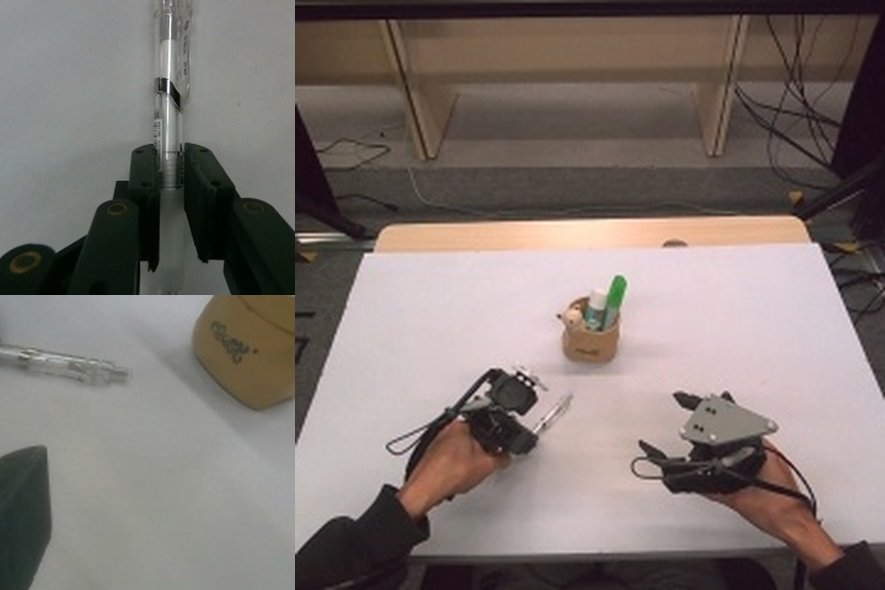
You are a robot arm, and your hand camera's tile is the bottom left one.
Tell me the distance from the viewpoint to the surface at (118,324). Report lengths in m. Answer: 0.291 m.
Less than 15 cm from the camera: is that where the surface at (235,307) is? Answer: No.
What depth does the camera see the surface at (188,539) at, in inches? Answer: 7.5 in.
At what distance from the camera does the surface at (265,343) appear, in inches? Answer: 9.0 in.
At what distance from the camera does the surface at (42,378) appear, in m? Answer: 0.238 m.
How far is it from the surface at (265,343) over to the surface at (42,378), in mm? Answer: 128 mm.
